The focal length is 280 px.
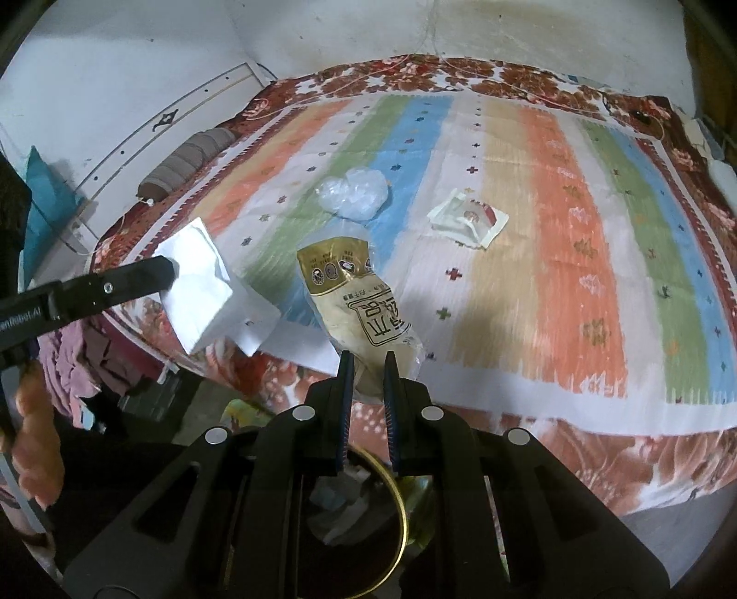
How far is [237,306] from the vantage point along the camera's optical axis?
123mm

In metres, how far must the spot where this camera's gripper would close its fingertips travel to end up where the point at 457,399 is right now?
0.151

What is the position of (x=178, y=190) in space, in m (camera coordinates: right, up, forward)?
(-0.587, 0.317, 0.704)

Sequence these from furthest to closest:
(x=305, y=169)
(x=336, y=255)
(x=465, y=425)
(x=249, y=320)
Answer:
(x=305, y=169), (x=249, y=320), (x=336, y=255), (x=465, y=425)

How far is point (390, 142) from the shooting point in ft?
1.860

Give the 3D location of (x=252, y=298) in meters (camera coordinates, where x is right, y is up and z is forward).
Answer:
(-0.057, -0.004, 0.133)

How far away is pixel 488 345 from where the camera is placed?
264mm

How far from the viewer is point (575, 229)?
332mm

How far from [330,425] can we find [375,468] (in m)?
0.250

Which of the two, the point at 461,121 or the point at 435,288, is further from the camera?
the point at 461,121

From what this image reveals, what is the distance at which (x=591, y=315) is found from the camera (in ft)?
0.845

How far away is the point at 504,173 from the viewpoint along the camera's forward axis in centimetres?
43.0

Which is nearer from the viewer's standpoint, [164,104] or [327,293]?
[327,293]

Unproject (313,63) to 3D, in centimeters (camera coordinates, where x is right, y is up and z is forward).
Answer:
(-25.4, 110.9, 103.2)

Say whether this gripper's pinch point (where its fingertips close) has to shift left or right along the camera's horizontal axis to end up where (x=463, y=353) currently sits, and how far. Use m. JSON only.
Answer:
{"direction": "right", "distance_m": 0.096}

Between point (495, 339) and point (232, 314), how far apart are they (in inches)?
9.66

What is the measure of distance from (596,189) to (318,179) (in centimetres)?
55.0

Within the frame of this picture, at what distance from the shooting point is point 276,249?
1.382 ft

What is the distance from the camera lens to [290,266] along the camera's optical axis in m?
0.394

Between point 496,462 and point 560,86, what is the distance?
1136 mm

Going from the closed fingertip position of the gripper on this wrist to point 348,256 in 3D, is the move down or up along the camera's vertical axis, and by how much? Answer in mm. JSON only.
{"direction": "up", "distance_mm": 49}

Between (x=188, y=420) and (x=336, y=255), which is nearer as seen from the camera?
(x=336, y=255)

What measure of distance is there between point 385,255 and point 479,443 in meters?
0.315

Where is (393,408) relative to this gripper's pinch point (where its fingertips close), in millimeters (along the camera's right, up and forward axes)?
(8, -1, -45)

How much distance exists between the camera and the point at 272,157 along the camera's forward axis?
65.8 cm

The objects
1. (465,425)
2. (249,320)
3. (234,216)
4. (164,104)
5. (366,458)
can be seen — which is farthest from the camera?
(164,104)

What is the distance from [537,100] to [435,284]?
82.3cm
